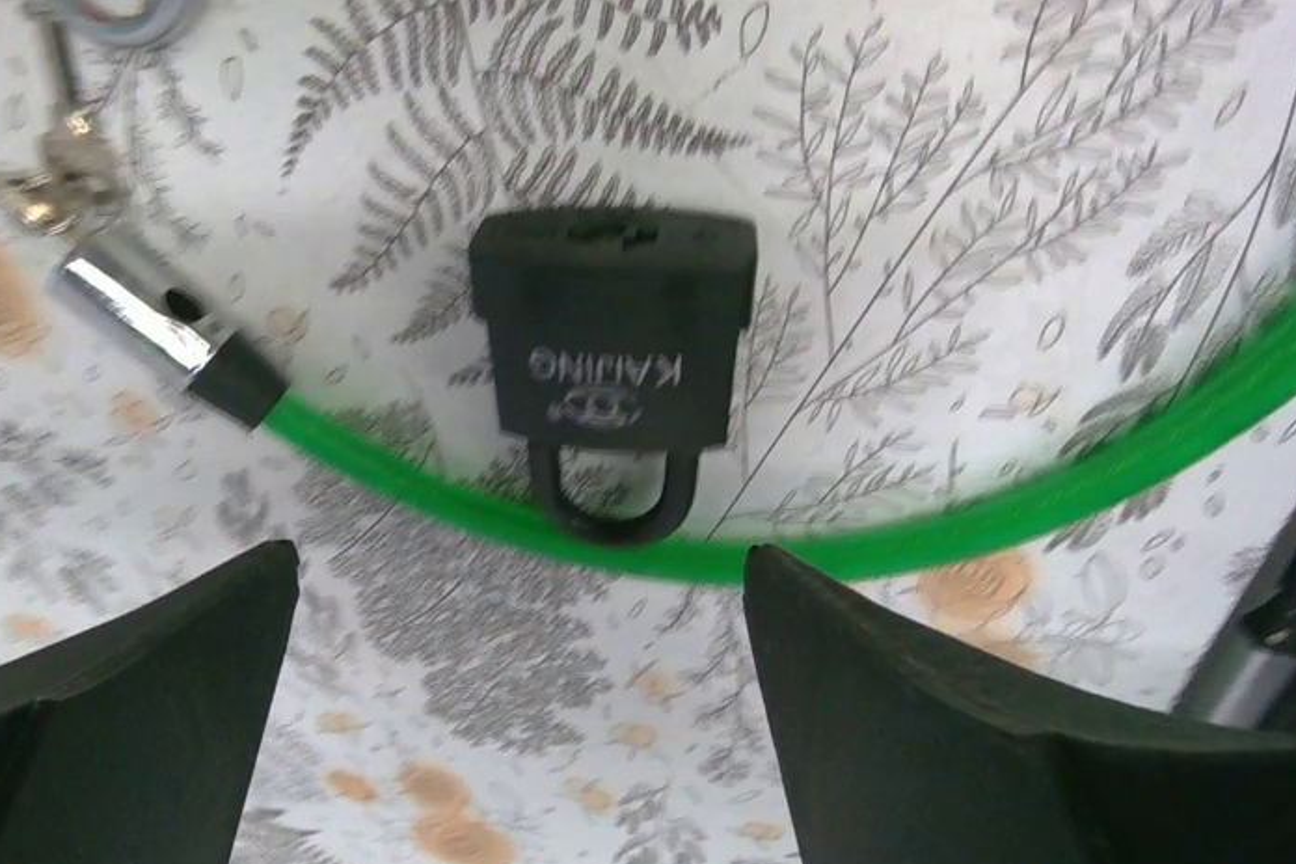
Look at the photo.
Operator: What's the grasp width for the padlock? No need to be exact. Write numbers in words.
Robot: five centimetres
